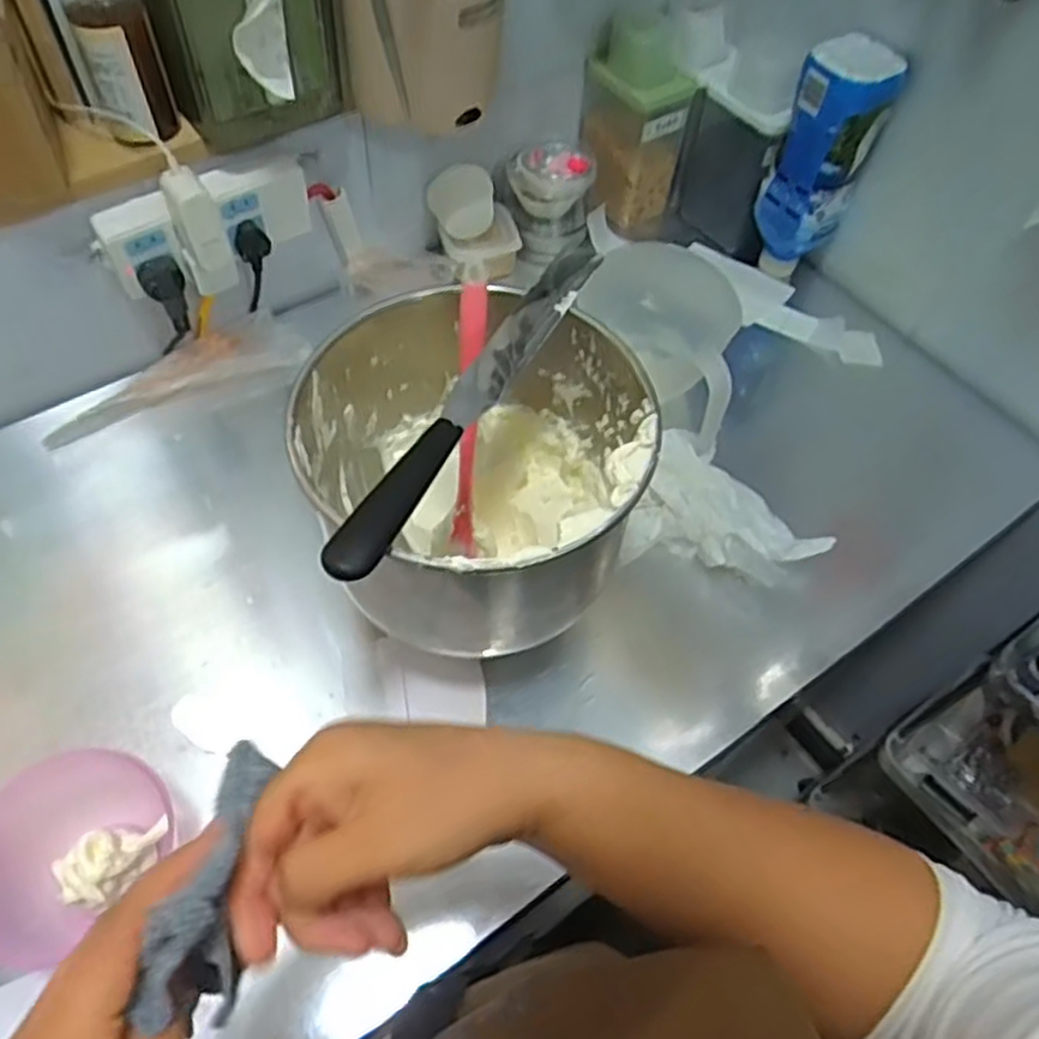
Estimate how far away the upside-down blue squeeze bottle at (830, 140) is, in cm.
84.3
